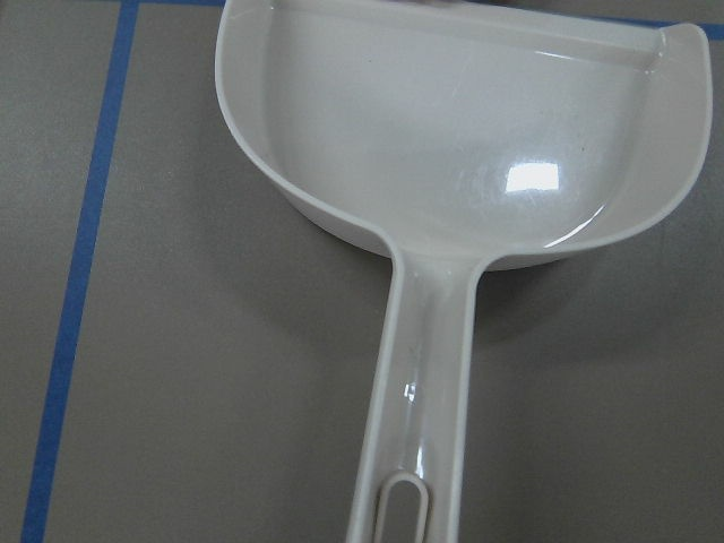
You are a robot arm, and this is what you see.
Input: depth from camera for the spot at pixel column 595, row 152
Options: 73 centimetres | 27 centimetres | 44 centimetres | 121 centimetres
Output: 27 centimetres
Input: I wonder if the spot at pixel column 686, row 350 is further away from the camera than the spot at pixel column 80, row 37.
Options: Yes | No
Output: No
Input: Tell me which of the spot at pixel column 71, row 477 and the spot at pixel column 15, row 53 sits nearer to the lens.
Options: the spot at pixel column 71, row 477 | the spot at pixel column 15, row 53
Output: the spot at pixel column 71, row 477
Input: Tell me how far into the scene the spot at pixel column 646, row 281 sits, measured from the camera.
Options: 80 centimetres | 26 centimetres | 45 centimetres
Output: 26 centimetres
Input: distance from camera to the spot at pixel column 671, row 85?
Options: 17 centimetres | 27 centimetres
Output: 27 centimetres
